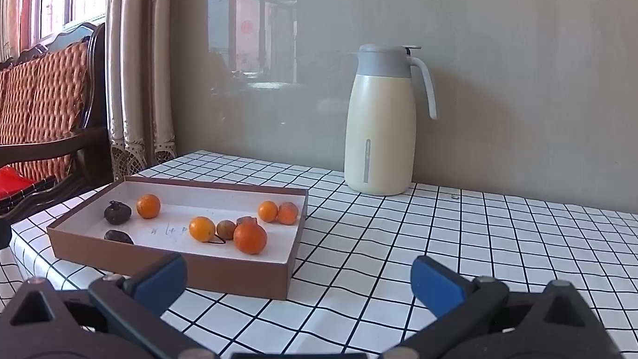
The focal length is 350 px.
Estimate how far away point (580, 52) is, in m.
0.494
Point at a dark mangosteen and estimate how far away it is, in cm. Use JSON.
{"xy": [116, 212], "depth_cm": 47.8}
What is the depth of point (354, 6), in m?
0.676
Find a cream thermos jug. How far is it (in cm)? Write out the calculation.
Location: (381, 123)
Opposite edges: (383, 196), (400, 45)
Apparent span = √((400 - 383)² + (196 - 45)²) = 152 px
Actual span ≈ 27.1 cm
Distance = focal length × actual span / apparent span = 350 × 27.1 / 152 = 62.4 cm
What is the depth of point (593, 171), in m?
0.536
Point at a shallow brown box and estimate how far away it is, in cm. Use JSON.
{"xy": [223, 272], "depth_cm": 34.6}
